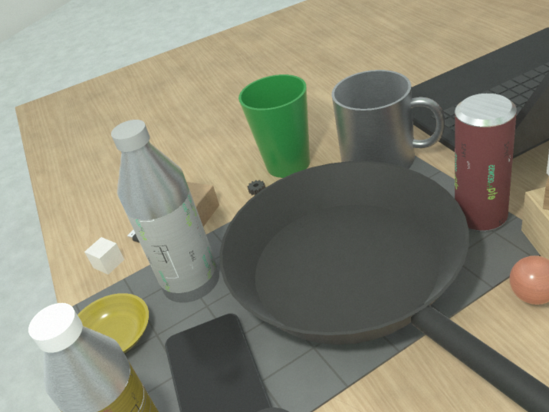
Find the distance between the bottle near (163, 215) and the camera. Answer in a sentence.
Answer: The camera sees the bottle near (163, 215) at a depth of 20.9 inches.
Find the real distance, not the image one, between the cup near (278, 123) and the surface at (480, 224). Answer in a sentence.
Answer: The real-world distance between the cup near (278, 123) and the surface at (480, 224) is approximately 9.8 inches.
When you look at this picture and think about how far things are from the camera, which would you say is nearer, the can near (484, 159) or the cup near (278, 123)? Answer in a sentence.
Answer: When the can near (484, 159) and the cup near (278, 123) are compared by distance to the camera, the closer is the can.
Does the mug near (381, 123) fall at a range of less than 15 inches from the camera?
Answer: No
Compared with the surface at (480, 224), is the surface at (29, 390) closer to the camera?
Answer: No
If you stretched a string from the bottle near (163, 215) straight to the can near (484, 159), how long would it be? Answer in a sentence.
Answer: The actual distance between the bottle near (163, 215) and the can near (484, 159) is close to 11.7 inches.
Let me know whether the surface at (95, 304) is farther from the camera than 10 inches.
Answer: Yes
